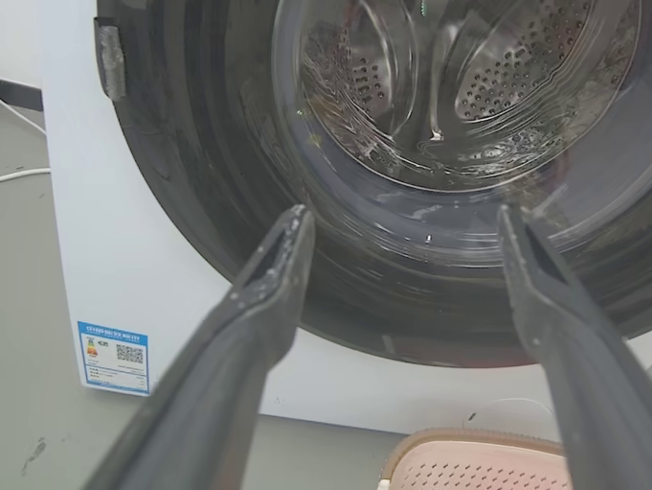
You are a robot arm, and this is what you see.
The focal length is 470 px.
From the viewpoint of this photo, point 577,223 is 36.8 centimetres away.
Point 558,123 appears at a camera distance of 36.4 centimetres.
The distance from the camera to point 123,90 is 31.4 centimetres.
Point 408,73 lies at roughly 36.2 centimetres from the camera.
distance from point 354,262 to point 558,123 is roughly 21.3 centimetres
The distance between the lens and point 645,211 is 32.8 centimetres.
